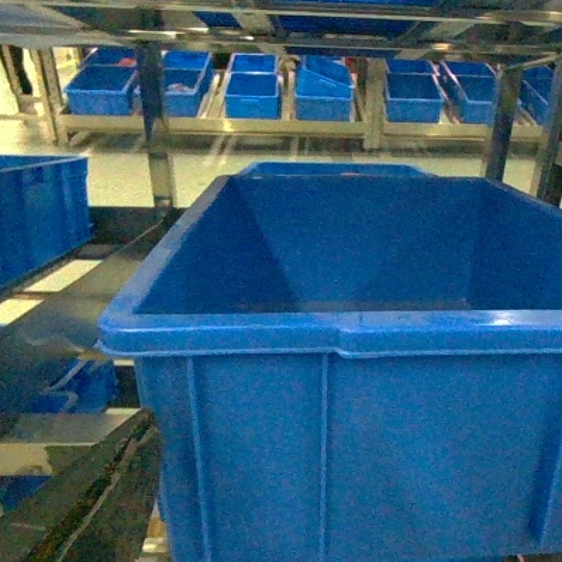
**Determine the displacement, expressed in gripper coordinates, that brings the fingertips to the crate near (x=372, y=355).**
right 2 mm, down 87 mm, forward 146 mm

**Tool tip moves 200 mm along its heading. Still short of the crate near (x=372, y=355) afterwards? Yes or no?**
no

